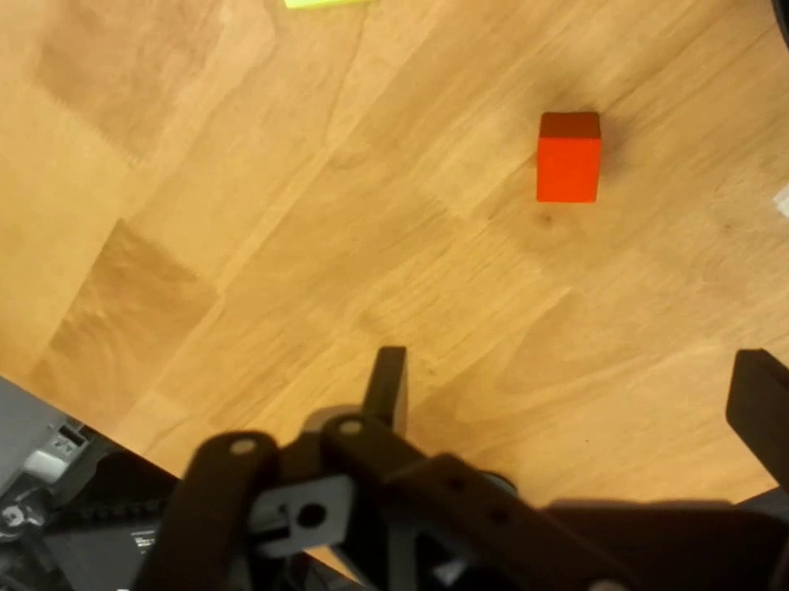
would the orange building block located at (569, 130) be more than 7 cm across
nope

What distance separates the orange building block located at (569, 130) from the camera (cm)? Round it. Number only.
28

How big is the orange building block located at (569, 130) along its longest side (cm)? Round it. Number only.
4

